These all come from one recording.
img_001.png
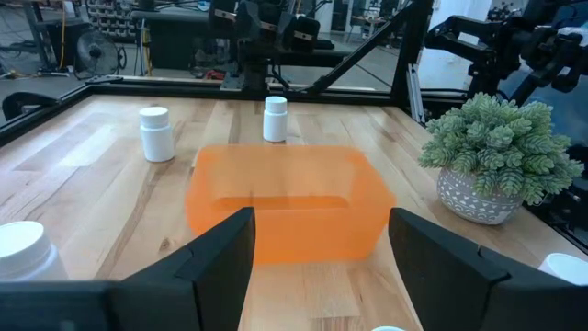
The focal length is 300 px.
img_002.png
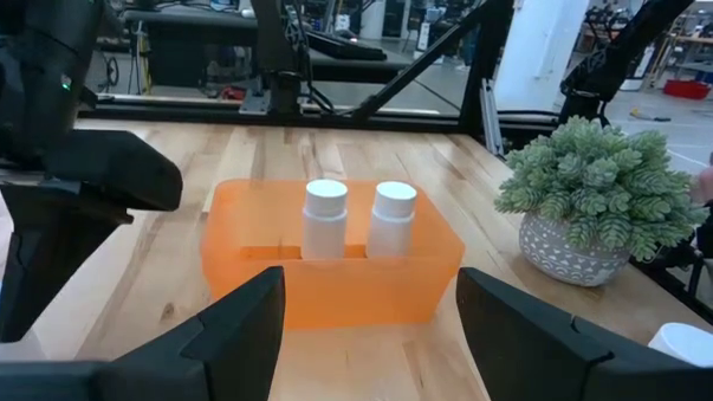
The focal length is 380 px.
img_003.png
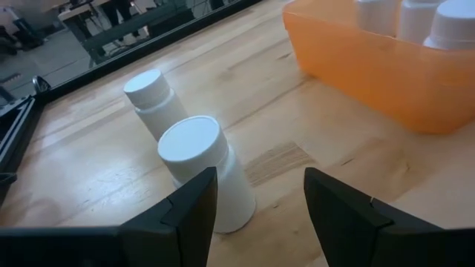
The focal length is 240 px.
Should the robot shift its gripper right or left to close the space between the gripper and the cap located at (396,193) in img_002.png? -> right
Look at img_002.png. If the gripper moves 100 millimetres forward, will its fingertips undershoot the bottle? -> yes
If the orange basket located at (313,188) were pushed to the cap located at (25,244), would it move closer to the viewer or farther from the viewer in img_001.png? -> closer
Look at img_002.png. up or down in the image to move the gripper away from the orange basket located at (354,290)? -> up
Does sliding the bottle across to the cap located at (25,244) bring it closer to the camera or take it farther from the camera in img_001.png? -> closer
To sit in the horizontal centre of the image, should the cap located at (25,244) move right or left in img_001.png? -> right
